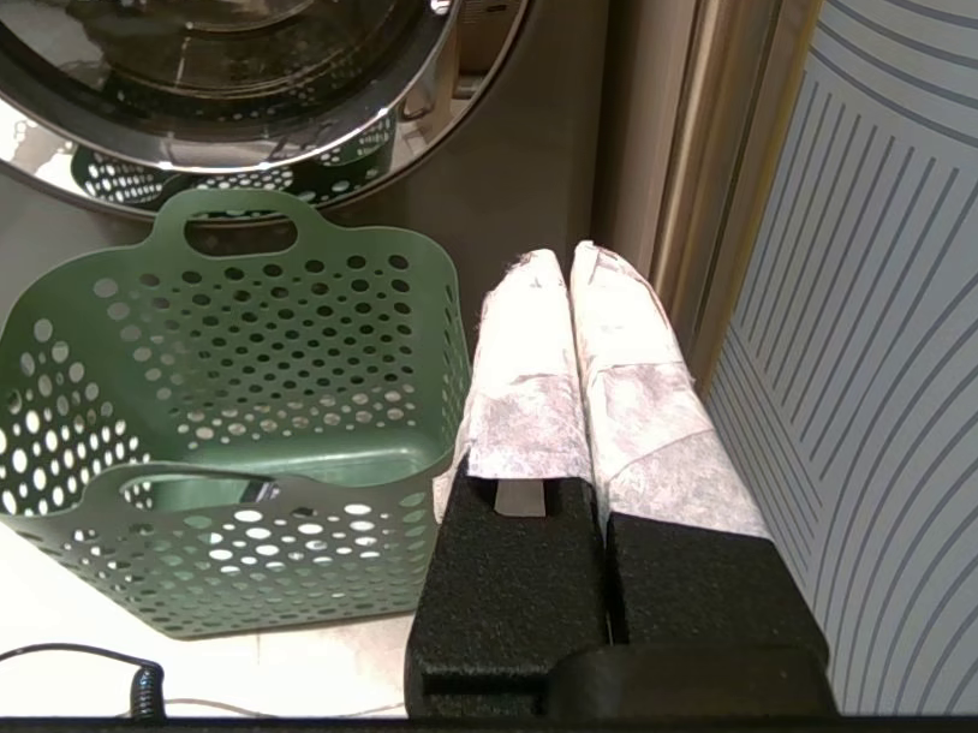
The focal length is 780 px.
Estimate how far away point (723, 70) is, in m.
0.37
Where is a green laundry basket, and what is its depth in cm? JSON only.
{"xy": [212, 371], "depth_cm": 80.5}
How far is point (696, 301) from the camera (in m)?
0.47
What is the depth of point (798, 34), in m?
0.34
